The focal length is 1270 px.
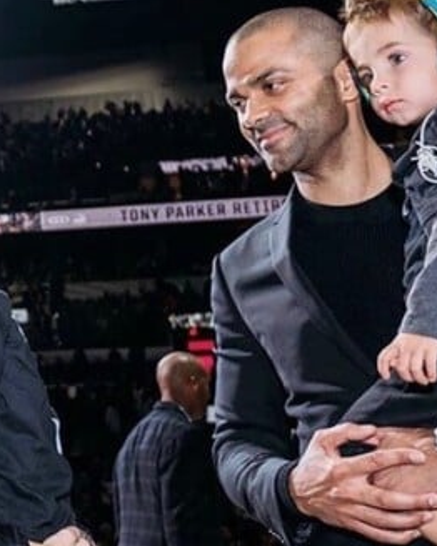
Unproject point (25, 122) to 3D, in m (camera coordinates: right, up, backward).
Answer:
(-3.18, 2.49, -20.96)

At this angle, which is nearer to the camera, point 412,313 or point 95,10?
point 412,313

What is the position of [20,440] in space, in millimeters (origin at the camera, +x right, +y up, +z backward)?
(-361, -306, -2298)

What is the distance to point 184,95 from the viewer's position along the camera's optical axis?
2197 centimetres

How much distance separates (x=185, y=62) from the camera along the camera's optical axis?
22306mm

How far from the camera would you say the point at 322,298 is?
2007 mm

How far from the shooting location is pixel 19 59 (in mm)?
22661

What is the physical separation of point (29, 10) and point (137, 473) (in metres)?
17.7

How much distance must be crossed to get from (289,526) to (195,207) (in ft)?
54.7

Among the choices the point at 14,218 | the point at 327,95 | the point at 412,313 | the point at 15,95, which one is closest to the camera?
the point at 412,313

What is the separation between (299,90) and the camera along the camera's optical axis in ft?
6.87

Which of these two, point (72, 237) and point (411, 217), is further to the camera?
point (72, 237)

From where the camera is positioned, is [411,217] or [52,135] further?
[52,135]

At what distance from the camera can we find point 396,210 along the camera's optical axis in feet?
6.94

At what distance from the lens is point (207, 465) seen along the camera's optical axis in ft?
15.4

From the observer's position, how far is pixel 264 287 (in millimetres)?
2080

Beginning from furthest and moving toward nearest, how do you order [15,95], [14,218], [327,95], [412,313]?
1. [15,95]
2. [14,218]
3. [327,95]
4. [412,313]

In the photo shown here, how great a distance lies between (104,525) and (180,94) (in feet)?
33.6

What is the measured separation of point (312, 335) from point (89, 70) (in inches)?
831

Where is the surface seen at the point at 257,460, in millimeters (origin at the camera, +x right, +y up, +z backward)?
(62, -296, -2005)

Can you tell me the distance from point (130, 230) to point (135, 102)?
2.12m

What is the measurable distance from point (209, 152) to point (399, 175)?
1777cm

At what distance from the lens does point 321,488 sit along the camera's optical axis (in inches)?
69.1
